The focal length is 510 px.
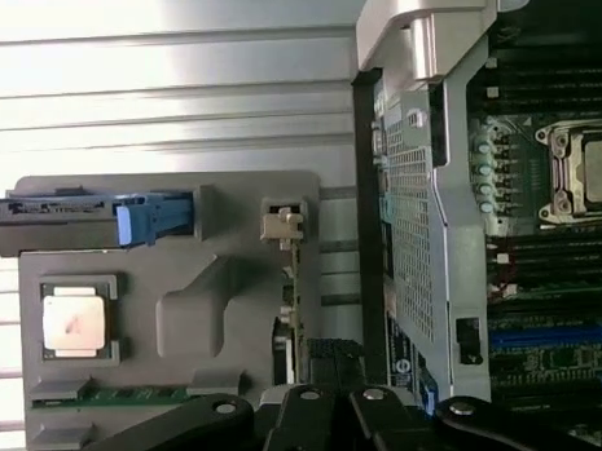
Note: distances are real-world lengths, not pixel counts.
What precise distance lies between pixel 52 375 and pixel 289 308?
0.20 meters

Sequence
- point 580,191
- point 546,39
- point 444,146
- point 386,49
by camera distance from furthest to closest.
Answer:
point 580,191 → point 546,39 → point 386,49 → point 444,146

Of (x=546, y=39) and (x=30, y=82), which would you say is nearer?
(x=546, y=39)

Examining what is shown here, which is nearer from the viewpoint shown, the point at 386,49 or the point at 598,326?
the point at 386,49

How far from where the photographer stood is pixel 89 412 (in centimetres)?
38.2

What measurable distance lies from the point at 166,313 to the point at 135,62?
21.7 centimetres

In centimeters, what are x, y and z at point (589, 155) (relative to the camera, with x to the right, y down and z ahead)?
(20.4, -4.9, 35.2)

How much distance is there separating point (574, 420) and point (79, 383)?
0.36 m

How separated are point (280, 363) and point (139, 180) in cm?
17.0

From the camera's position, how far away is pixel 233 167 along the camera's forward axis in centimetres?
37.7

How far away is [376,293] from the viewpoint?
1.209ft

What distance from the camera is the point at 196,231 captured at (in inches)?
13.21

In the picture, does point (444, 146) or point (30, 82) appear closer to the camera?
point (444, 146)

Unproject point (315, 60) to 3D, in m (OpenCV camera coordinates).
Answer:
(0.010, -0.122, 0.370)

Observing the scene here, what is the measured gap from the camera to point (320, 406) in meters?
0.10

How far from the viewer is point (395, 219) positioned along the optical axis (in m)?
0.31

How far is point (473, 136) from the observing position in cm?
35.4

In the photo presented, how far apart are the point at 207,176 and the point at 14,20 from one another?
18.4cm

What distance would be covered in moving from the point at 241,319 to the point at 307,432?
290mm

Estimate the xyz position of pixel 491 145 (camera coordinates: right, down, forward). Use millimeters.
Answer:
(135, -57, 356)

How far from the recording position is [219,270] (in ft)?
1.03

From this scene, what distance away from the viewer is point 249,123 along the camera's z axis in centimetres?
37.5

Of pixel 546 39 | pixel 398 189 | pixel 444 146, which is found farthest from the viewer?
pixel 546 39
